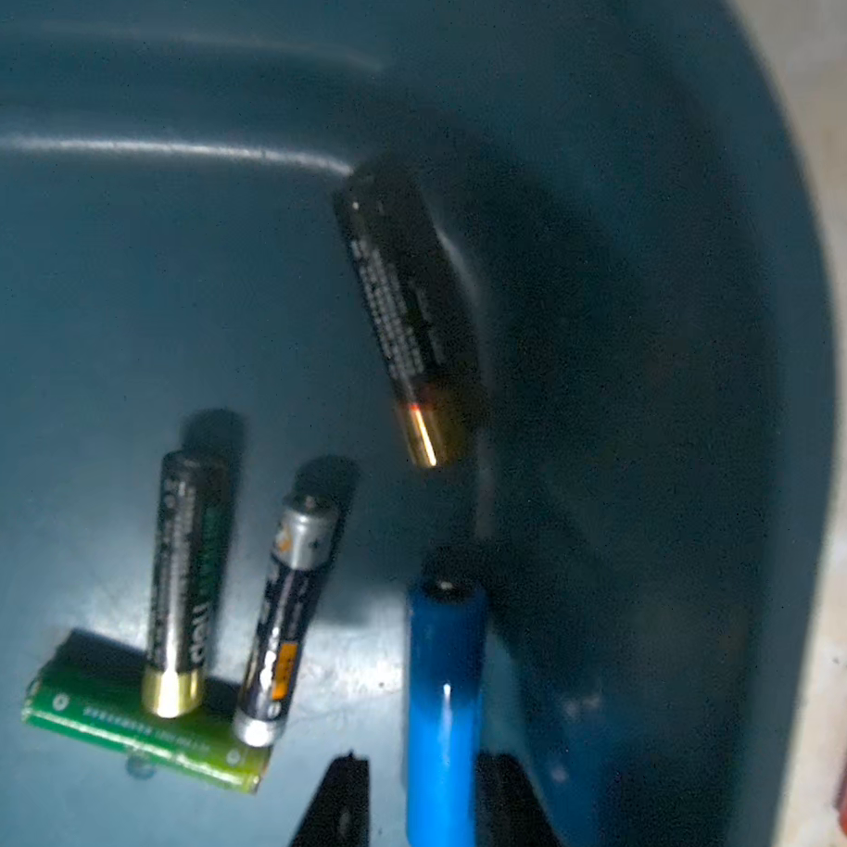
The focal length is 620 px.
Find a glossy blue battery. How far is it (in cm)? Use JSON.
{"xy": [440, 711], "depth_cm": 11.0}
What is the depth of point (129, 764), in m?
0.12
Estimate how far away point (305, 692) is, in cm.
12.1
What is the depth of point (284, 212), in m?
0.10
